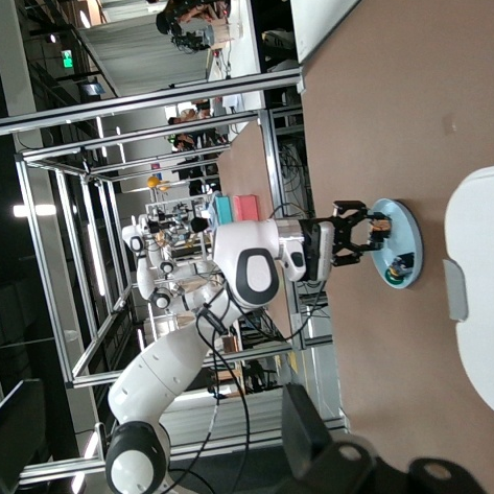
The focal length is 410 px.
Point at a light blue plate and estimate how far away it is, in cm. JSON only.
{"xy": [404, 240], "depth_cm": 76.2}
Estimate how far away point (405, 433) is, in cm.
92.0
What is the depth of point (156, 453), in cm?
65.3
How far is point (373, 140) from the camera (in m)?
0.856
